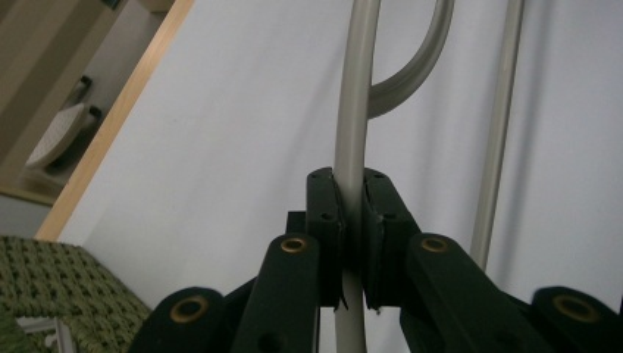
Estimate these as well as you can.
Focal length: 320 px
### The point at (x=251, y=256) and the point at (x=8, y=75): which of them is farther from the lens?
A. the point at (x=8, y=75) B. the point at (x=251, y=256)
A

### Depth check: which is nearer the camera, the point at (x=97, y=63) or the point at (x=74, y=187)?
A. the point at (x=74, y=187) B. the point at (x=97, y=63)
A

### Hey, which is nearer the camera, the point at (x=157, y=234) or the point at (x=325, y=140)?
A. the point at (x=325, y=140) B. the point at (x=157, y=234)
A

